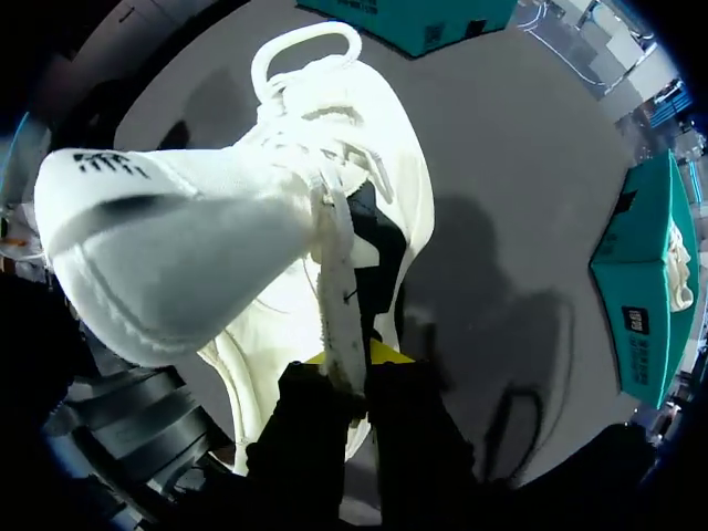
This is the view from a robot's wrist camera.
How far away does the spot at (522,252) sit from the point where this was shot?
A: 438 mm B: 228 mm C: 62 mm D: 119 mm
B: 228 mm

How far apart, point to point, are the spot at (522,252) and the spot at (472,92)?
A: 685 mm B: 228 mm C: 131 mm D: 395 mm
B: 228 mm

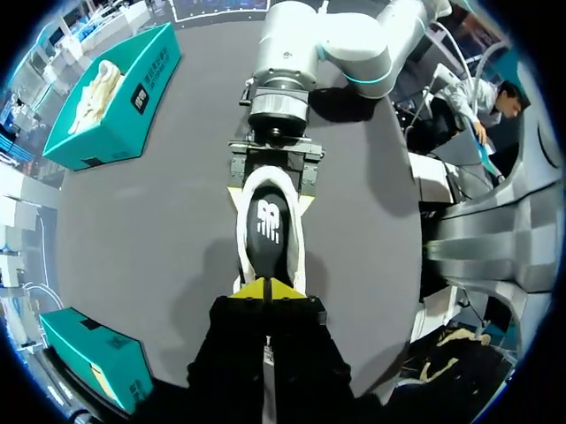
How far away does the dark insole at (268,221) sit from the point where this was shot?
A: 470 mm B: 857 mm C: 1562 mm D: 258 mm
D: 258 mm

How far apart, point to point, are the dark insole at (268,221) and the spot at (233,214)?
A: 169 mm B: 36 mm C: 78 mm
C: 78 mm

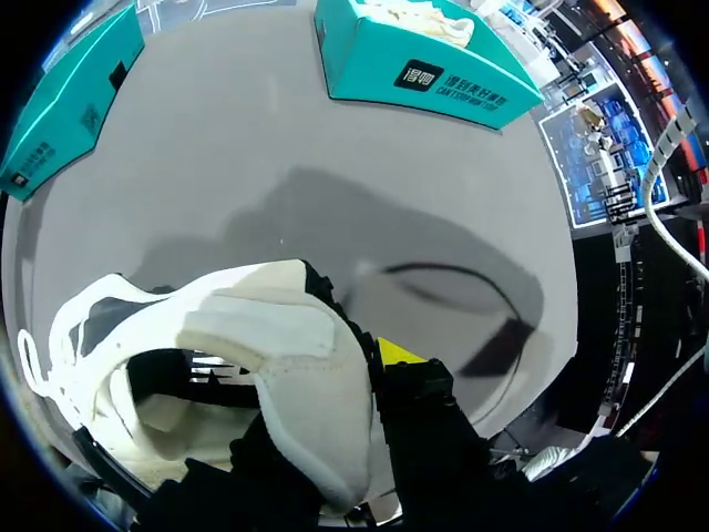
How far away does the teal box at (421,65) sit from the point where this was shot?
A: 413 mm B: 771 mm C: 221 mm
C: 221 mm

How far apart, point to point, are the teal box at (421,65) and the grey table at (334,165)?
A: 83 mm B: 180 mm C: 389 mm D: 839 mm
B: 180 mm

